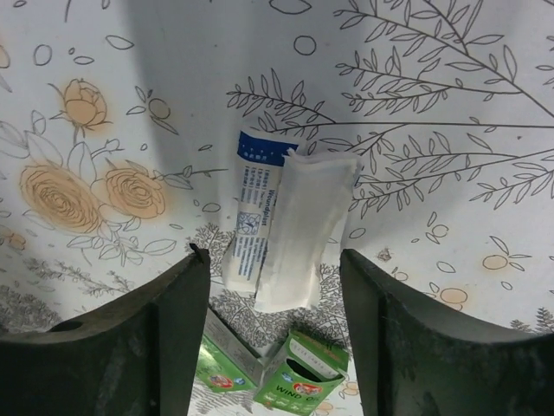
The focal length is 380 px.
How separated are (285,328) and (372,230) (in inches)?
3.27

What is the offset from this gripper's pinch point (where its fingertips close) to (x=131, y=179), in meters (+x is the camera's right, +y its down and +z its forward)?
(-0.059, -0.032, 0.004)

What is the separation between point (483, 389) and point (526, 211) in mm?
96

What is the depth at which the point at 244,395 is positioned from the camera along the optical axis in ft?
0.838

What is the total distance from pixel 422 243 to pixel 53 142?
5.96 inches

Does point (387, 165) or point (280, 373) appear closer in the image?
point (387, 165)

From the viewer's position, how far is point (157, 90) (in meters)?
0.126

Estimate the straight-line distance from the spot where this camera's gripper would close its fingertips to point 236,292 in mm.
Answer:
47

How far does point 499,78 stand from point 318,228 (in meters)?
0.071

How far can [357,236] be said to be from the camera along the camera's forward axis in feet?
0.485

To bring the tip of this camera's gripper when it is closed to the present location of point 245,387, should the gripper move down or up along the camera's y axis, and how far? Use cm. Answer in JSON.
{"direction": "down", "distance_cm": 8.1}

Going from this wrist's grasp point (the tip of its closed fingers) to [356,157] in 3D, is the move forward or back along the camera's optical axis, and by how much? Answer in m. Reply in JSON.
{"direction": "back", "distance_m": 0.027}

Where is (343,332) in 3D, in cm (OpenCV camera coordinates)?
(3.4, 6.3, 18.9)

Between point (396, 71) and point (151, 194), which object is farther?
point (151, 194)

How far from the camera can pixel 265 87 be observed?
118mm

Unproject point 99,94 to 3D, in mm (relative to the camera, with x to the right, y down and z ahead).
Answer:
(-62, -40, 131)

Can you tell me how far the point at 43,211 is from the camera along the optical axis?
0.580ft

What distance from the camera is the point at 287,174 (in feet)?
0.392

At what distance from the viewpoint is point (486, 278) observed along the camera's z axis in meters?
0.148

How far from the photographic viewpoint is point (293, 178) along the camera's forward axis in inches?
4.66

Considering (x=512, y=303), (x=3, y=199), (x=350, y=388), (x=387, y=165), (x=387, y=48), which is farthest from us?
(x=350, y=388)

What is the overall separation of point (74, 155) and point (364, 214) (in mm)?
118

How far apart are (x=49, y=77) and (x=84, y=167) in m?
0.037

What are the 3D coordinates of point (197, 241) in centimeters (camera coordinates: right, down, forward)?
(-3.6, 1.5, 16.8)

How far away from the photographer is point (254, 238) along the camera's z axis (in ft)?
0.510

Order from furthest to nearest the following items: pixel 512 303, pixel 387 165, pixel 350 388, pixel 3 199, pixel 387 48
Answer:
pixel 350 388 → pixel 3 199 → pixel 512 303 → pixel 387 165 → pixel 387 48

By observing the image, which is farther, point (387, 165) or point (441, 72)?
point (387, 165)
